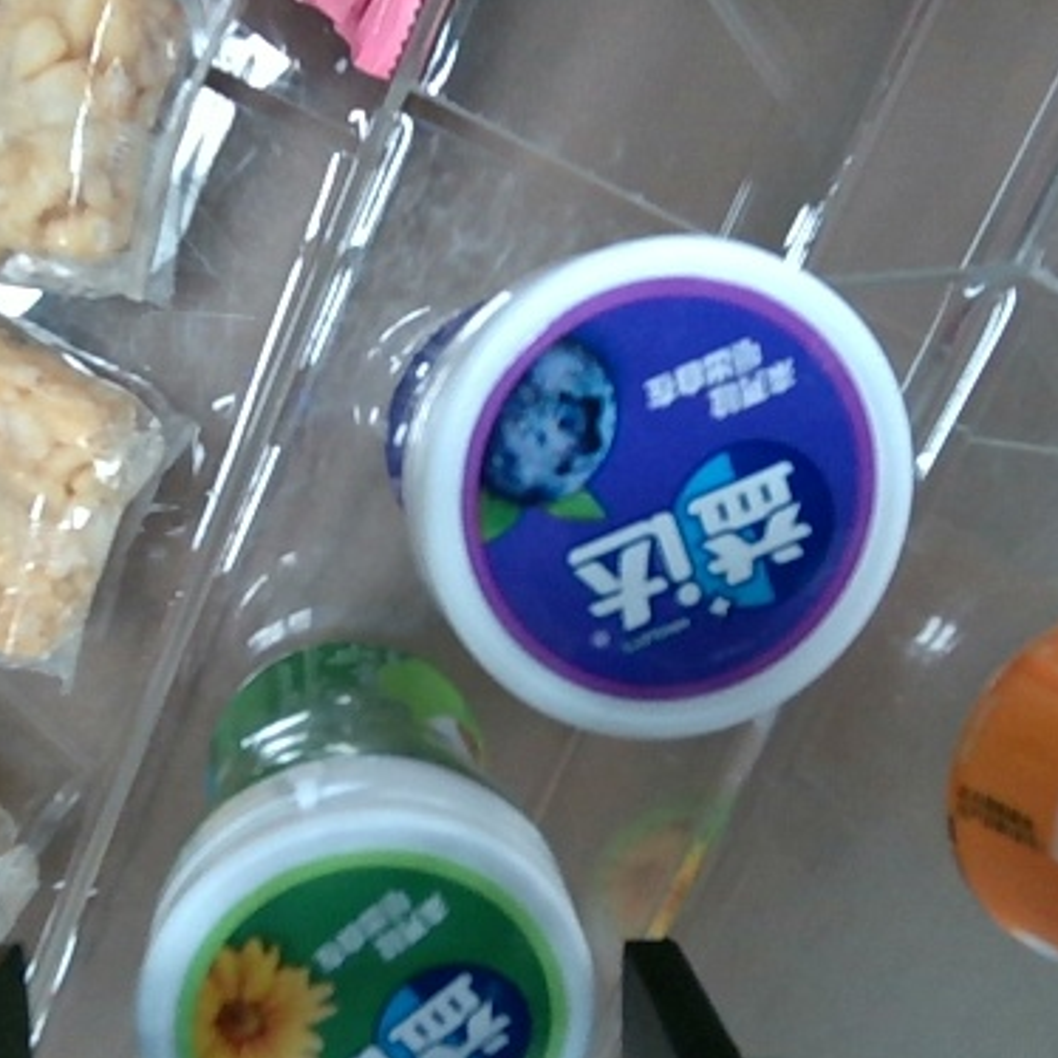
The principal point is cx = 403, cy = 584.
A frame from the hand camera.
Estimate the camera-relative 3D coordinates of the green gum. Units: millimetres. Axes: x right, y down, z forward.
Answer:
(-4, 50, 124)
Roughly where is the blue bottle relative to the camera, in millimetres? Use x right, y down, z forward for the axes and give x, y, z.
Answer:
(27, -11, 113)
